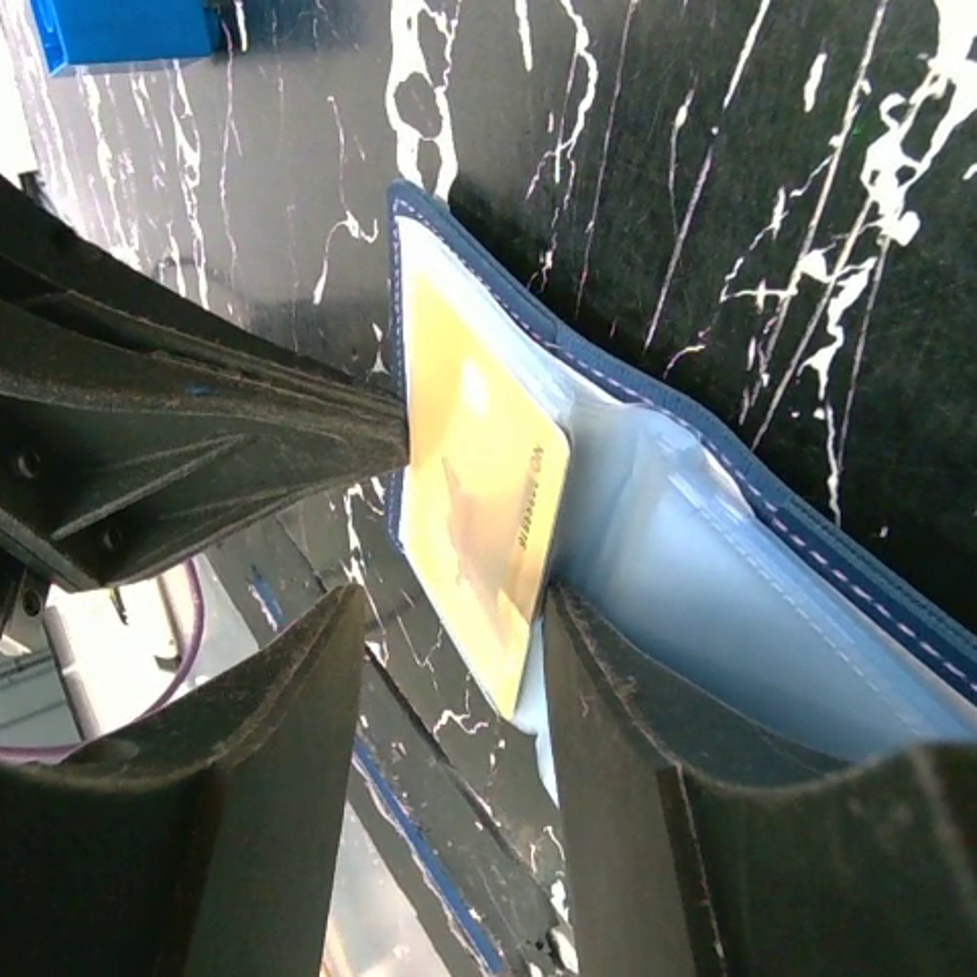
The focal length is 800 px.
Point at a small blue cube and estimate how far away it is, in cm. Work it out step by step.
Pixel: (84, 31)
Edge pixels: (41, 37), (222, 37)
Apparent size = 222 - 41 = 181 px
Real size ≈ 4.8 cm
Depth = focal length * real size / apparent size = 800 * 4.8 / 181 = 21.2 cm
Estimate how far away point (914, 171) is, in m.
0.080
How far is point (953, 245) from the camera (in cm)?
7.9
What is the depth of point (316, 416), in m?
0.171
